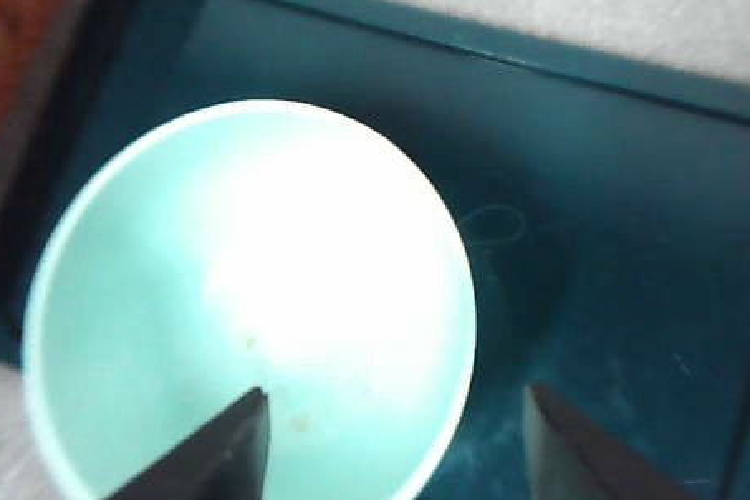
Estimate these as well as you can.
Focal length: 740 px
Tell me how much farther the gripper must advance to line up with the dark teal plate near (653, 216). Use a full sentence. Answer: Counting only the direction the gripper points, the dark teal plate near (653, 216) is ahead of the jaw tips by 11.1 cm.
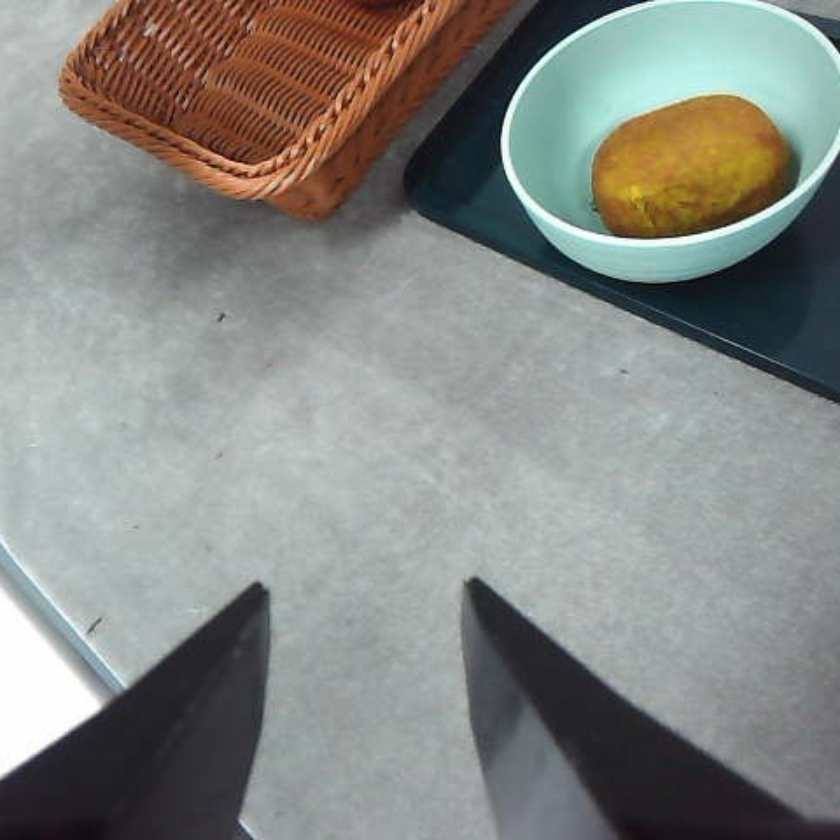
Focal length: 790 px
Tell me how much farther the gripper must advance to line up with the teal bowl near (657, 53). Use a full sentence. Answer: Counting only the direction the gripper points, the teal bowl near (657, 53) is ahead of the jaw tips by 25.9 cm.
